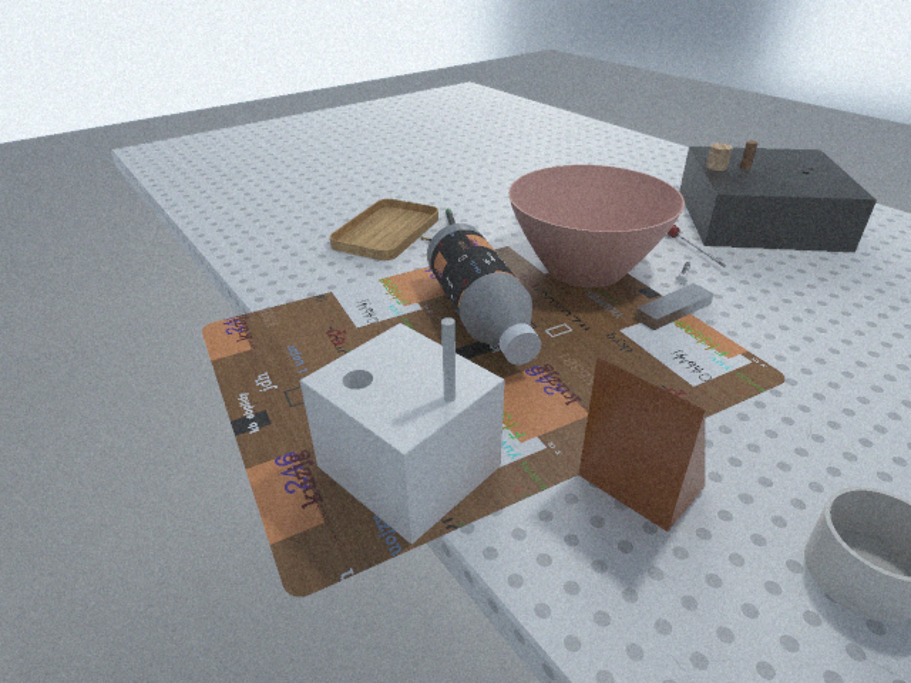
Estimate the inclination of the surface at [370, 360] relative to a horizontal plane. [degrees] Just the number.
0
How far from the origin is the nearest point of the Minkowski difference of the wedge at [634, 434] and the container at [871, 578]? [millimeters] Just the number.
62
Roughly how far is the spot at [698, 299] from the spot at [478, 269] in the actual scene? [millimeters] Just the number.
210
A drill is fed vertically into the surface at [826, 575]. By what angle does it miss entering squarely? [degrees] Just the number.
88
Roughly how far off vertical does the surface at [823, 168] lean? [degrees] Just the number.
90
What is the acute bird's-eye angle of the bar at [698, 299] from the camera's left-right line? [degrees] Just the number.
33
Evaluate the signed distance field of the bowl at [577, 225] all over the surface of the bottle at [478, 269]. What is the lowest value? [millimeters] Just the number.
35
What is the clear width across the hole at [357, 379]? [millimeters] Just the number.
19
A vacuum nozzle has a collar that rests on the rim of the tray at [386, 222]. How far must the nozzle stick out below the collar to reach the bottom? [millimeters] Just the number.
11
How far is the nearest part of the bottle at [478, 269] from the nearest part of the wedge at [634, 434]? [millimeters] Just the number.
88
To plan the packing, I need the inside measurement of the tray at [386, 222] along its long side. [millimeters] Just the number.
125
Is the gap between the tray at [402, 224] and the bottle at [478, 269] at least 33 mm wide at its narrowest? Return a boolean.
true
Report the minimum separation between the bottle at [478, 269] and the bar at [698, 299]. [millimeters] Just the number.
103
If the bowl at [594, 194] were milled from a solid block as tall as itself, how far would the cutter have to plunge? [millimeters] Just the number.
74
